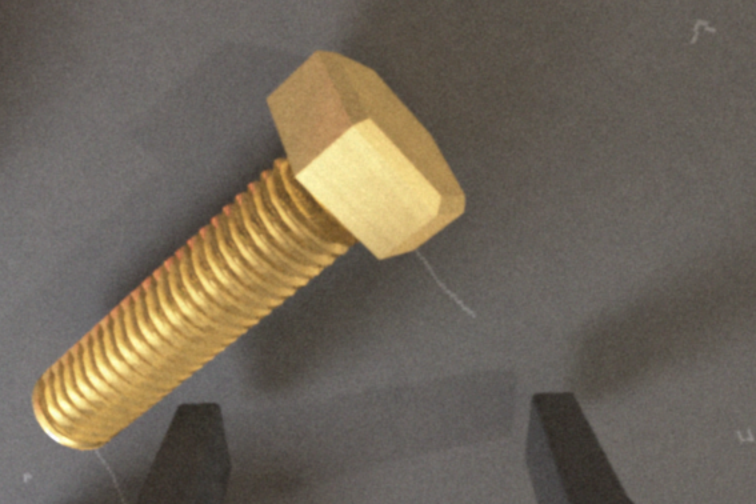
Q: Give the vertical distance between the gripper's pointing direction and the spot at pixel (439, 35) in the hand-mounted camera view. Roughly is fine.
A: 8 centimeters up
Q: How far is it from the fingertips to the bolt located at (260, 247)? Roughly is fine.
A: 6 centimeters
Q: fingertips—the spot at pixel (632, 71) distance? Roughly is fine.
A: 9 centimeters
